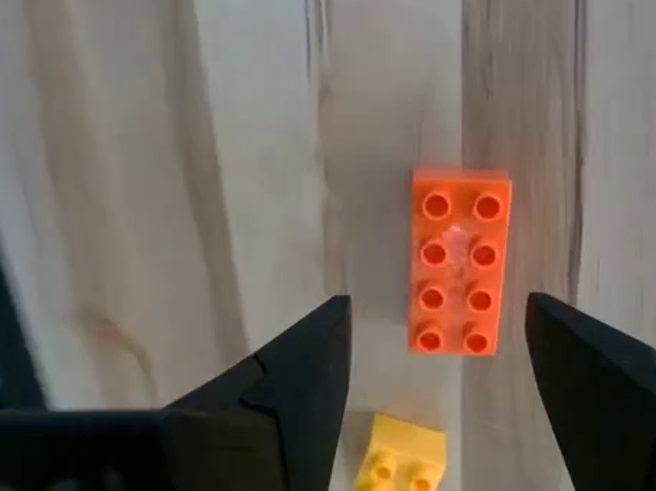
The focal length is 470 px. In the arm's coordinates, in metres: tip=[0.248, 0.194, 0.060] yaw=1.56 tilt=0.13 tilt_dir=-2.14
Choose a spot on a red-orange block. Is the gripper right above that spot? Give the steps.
Red-orange block: at (462, 261)
Going straight down, the gripper lands at: (446, 250)
Gap right in the image ≈ 0.005 m
Gap up in the image ≈ -0.004 m
Image right, in the arm's axes = (cos(yaw), sin(yaw)) = (cos(1.56), sin(1.56)) = (0.011, 1.000)
Image up, in the arm's axes = (-sin(yaw), cos(yaw)) = (-1.000, 0.011)
Move = gap right × image right + gap up × image up = 0.005 × (0.011, 1.000) + (-0.004) × (-1.000, 0.011) = (0.004, 0.005) m
New position = tip + move = (0.248, 0.194) + (0.004, 0.005) = (0.252, 0.199) m
Distance to move = √(0.004² + 0.005²) = 0.006 m
Lined up (within 0.02 m)? 0.006 < 0.02, so yes
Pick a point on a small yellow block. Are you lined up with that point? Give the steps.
Small yellow block: at (398, 455)
Going straight down, the gripper lands at: (446, 250)
Gap right in the image ≈ -0.016 m
Gap up in the image ≈ -0.089 m
Image right, in the arm's axes = (cos(yaw), sin(yaw)) = (cos(1.56), sin(1.56)) = (0.011, 1.000)
Image up, in the arm's axes = (-sin(yaw), cos(yaw)) = (-1.000, 0.011)
Move = gap right × image right + gap up × image up = -0.016 × (0.011, 1.000) + (-0.089) × (-1.000, 0.011) = (0.089, -0.017) m
New position = tip + move = (0.248, 0.194) + (0.089, -0.017) = (0.337, 0.177) m
Distance to move = √(0.089² + (-0.017)²) = 0.091 m
Lined up (within 0.02 m)? 0.091 ≥ 0.02, so no
